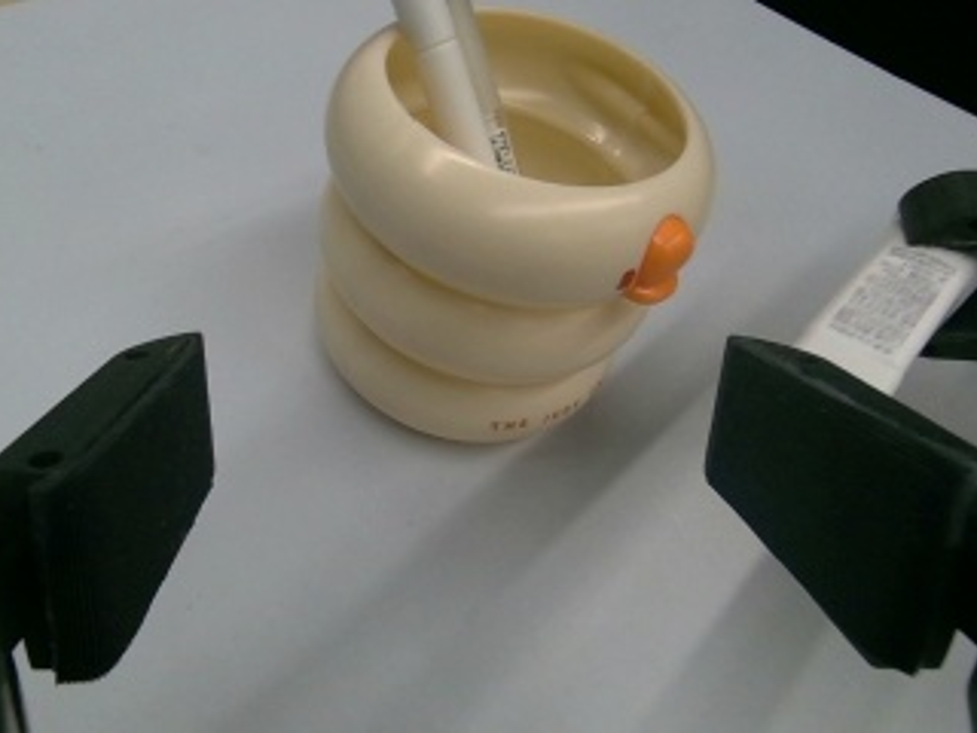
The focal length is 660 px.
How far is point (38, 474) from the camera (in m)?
0.07
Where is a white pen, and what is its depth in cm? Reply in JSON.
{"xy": [447, 56], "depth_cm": 16.7}
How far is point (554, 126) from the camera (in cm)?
21.0
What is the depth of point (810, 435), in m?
0.08
